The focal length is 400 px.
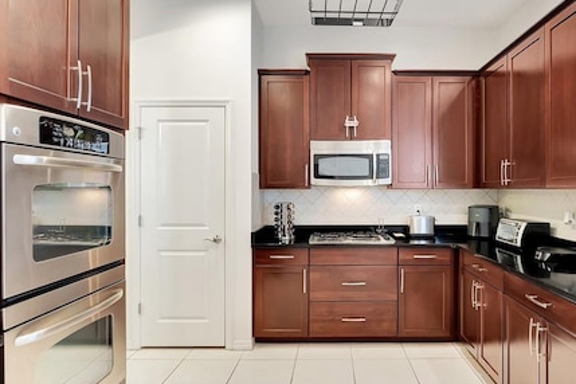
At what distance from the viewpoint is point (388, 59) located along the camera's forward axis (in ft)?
11.8

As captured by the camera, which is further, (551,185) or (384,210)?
(384,210)

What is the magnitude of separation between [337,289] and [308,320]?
0.37m

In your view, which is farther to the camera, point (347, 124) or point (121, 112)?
point (347, 124)

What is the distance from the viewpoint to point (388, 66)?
3.61 m

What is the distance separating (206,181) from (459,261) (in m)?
2.28

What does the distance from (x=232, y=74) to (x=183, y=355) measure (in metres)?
2.37

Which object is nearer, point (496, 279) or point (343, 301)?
point (496, 279)

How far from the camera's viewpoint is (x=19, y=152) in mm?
1453

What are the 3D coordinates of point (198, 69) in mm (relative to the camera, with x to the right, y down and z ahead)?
(-743, -1041, 3465)

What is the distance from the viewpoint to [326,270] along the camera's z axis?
3.41m

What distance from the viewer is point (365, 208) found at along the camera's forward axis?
4010 mm

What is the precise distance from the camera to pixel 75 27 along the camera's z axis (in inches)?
69.8

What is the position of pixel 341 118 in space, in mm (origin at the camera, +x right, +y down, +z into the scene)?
(514, -682, 3654)

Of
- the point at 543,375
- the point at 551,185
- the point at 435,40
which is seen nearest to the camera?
the point at 543,375

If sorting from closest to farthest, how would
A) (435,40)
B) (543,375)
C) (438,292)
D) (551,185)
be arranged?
(543,375) < (551,185) < (438,292) < (435,40)

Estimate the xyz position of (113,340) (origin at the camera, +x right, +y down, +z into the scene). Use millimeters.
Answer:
(-849, 734, 2068)

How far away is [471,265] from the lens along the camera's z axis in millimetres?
2970

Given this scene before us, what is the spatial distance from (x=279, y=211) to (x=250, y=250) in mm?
461

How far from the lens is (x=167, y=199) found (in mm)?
3497

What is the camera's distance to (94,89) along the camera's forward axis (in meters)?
1.90

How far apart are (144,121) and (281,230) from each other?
4.89ft

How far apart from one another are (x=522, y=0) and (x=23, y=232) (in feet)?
12.7
